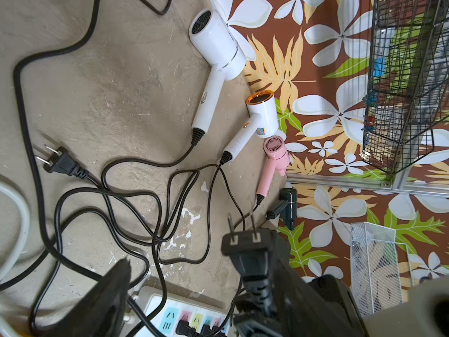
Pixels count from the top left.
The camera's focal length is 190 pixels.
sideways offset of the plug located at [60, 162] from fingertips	left 15.3 cm
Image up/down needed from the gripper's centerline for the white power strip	down
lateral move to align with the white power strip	left 0.5 cm
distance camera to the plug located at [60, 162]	20.5 cm
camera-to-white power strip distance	37.9 cm
